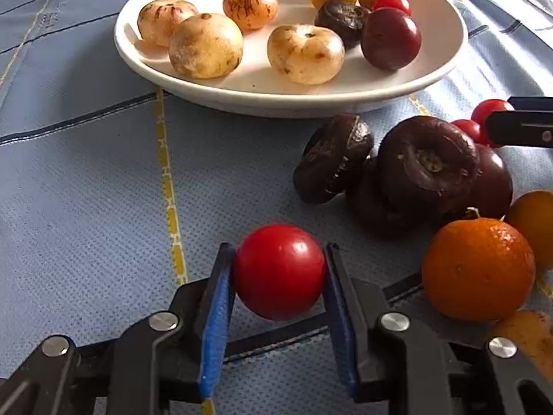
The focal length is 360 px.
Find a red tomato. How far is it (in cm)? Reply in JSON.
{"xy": [277, 275], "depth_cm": 10.1}
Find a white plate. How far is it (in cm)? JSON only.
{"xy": [333, 98], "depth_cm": 16.1}
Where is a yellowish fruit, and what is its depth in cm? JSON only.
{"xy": [537, 333], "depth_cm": 8.9}
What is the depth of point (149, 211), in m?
0.17
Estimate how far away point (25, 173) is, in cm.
18.4
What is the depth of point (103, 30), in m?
0.29
